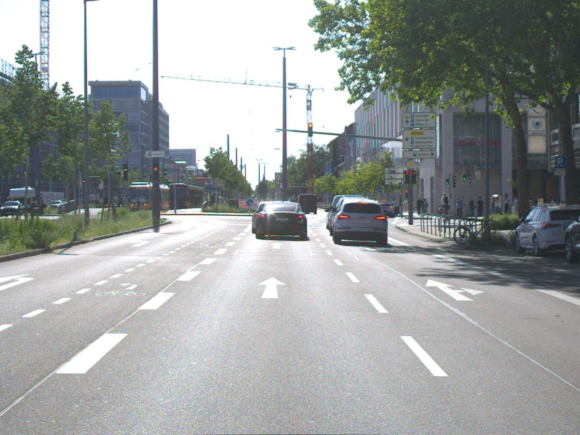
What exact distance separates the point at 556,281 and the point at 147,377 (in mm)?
13833

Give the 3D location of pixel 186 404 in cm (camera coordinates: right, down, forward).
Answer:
(-74, 132, 885)

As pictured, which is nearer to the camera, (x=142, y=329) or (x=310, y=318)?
(x=142, y=329)

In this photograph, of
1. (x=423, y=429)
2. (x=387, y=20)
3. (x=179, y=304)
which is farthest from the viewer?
(x=387, y=20)

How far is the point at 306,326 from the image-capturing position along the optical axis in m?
14.3

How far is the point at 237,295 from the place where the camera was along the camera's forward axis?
1841cm

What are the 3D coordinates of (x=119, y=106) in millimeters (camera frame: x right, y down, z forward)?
(-8250, -5343, 59890)

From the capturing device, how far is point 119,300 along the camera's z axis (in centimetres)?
1722

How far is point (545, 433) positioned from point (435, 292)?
1167 cm

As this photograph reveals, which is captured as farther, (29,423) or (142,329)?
(142,329)

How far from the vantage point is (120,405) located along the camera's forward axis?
8871 millimetres

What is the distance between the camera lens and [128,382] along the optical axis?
9858 mm

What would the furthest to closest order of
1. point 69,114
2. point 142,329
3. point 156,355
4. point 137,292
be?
point 69,114 → point 137,292 → point 142,329 → point 156,355

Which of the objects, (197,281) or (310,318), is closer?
(310,318)

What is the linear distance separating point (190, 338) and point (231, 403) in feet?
13.5

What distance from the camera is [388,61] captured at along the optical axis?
50.1 m

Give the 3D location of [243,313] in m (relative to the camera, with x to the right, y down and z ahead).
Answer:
(-0.59, 1.20, 15.64)

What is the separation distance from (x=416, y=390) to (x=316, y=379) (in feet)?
2.97

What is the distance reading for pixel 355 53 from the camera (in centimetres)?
5116

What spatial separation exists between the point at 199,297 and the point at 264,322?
3.61m

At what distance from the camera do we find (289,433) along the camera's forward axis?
791 cm

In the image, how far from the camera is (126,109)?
195 feet

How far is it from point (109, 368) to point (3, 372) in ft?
3.00
